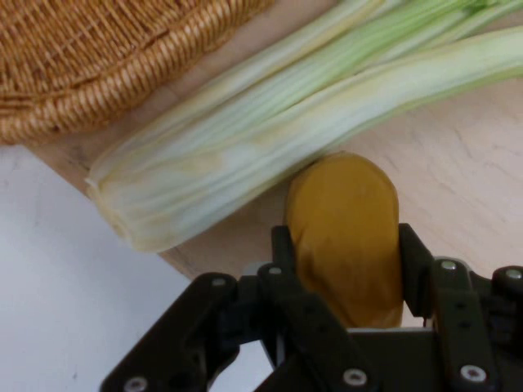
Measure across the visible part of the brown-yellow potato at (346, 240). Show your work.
Physical size ≈ 3.8 cm
Endpoints: (293, 244), (398, 238)
Size in the image = √((398 - 293)² + (244 - 238)²) = 105 px
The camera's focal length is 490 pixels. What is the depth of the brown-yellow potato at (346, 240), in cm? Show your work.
Depth = focal length · physical size / size in the image = 490 · 3.8 / 105 = 17.7 cm
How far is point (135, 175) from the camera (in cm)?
19.6
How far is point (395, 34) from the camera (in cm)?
22.9
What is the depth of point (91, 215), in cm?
23.9
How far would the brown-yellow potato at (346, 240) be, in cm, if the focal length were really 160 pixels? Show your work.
Depth = focal length · physical size / size in the image = 160 · 3.8 / 105 = 5.8 cm
